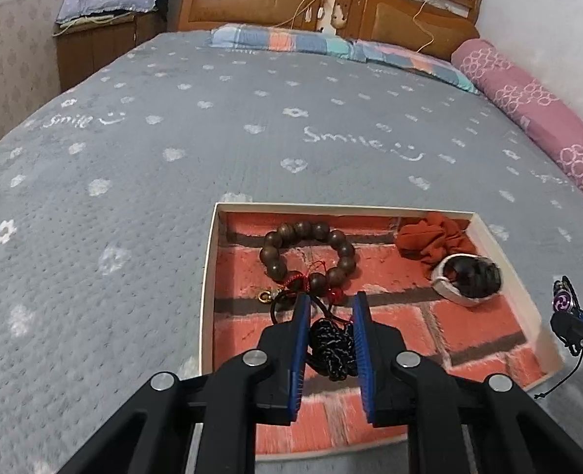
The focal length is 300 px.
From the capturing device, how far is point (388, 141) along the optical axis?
552 millimetres

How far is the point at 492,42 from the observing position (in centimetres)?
119.3

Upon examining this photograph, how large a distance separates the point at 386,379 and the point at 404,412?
1.1 cm

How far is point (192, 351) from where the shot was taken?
0.226 metres

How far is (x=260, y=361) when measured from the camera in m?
0.074

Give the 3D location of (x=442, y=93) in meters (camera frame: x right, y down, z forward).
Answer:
(0.582, -0.572, 0.991)

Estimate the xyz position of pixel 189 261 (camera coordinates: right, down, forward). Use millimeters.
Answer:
(-103, 25, 292)

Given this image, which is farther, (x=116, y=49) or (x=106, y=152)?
(x=116, y=49)

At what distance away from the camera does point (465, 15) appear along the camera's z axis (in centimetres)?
129.1

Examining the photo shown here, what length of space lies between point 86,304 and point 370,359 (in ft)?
0.892

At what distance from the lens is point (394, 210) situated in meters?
0.338

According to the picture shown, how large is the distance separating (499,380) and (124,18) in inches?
68.96

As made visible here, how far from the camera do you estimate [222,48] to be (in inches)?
41.08

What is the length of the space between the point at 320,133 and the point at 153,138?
301 mm

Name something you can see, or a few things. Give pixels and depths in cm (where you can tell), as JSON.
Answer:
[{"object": "wooden bead bracelet", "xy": [303, 253]}, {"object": "nightstand", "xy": [96, 43]}, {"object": "grey quilted bedspread", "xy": [183, 150], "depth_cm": 43.9}, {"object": "bundled black cord", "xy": [330, 350]}, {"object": "shallow box", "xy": [207, 287], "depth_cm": 24.5}, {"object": "rolled pink blanket", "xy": [575, 145], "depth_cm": 63.3}]

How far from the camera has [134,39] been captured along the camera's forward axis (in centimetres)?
113.9

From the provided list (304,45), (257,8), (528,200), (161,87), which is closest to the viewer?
(528,200)

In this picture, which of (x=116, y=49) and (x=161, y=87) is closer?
(x=161, y=87)
